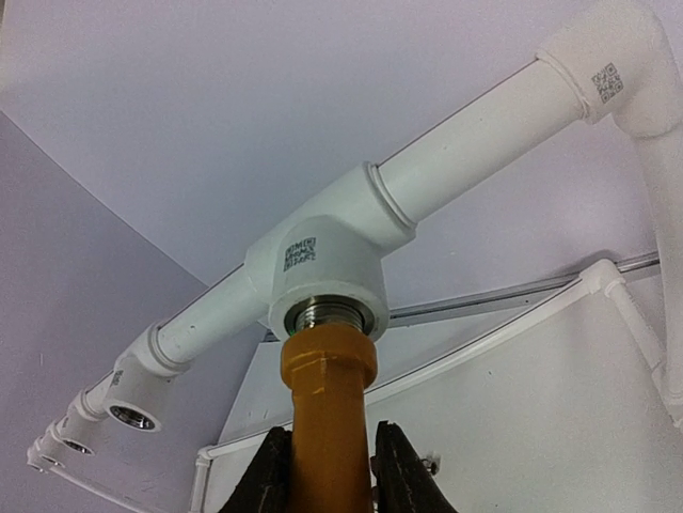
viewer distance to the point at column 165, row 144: 53 cm
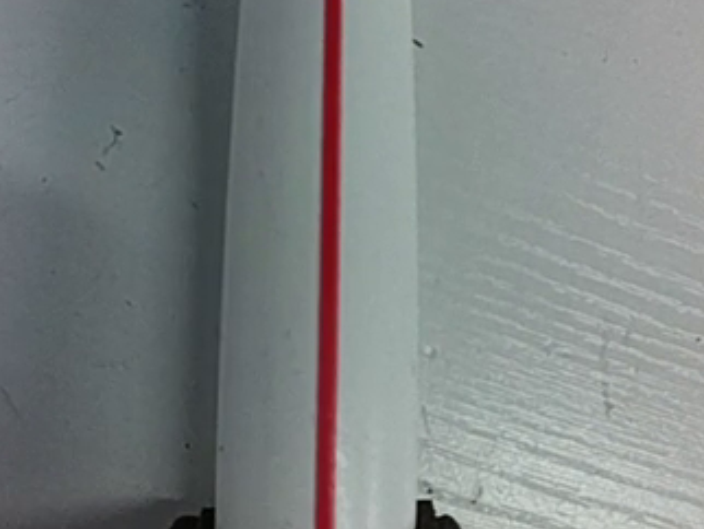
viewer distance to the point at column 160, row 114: 11 cm
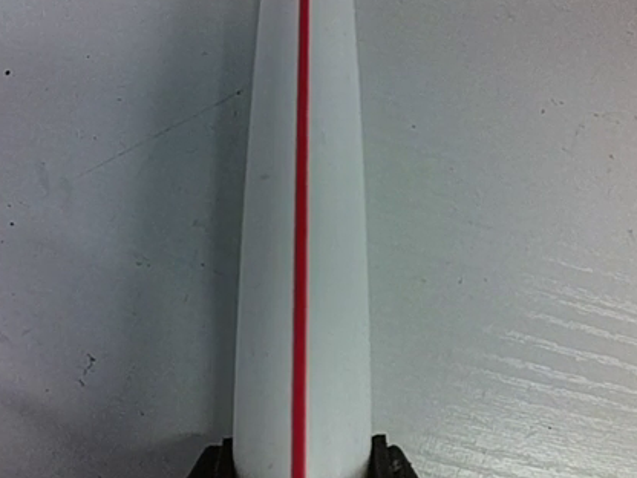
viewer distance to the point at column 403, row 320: 11 cm
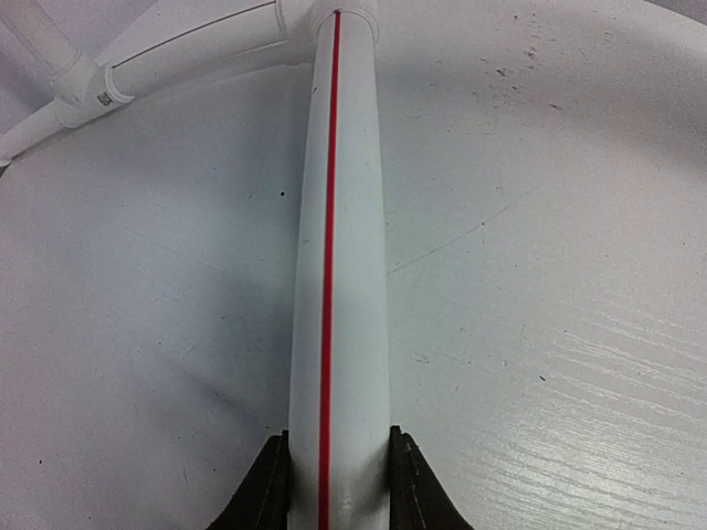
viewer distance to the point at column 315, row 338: 9 cm
